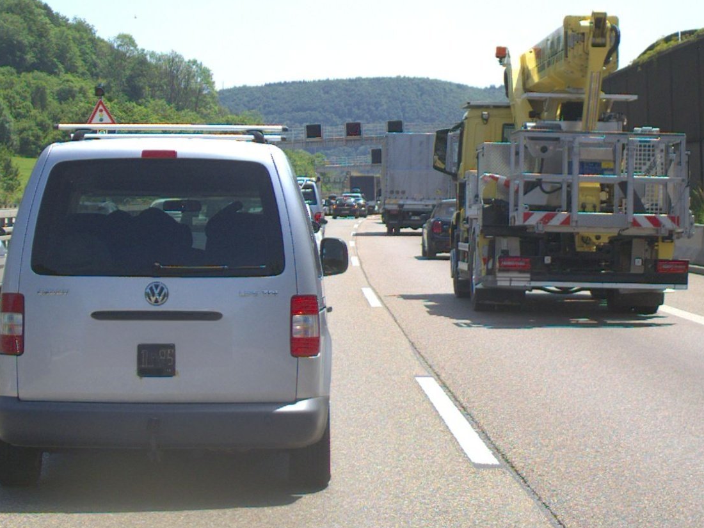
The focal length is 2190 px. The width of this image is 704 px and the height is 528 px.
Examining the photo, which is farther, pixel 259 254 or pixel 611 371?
pixel 611 371

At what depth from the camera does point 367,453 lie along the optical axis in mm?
13033

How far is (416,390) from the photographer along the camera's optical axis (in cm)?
1711

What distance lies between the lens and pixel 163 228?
1108 centimetres

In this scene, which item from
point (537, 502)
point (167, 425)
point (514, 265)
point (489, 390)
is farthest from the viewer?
point (514, 265)

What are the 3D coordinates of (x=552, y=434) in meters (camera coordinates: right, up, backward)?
(1.28, -1.08, -14.04)

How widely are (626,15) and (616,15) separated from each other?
265 mm

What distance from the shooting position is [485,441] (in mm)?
13635

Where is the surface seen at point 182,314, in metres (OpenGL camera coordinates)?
(-0.80, -0.24, -10.36)

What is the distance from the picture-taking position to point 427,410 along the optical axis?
51.4ft

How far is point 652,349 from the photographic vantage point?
71.5ft

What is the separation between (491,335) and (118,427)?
13.7 meters

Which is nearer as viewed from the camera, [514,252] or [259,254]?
[259,254]

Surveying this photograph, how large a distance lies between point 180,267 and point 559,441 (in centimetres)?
387

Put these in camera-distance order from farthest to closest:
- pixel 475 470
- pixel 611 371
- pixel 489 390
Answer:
pixel 611 371, pixel 489 390, pixel 475 470

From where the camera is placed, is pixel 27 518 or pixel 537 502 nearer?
pixel 27 518

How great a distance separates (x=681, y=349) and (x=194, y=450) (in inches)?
479

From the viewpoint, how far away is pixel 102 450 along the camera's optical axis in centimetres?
1032

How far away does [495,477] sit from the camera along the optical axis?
1191 centimetres

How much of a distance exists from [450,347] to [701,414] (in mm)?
6324

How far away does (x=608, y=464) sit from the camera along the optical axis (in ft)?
41.3

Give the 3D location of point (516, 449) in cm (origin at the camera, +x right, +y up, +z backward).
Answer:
(99, -111, -1328)

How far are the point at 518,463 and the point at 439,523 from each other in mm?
2236
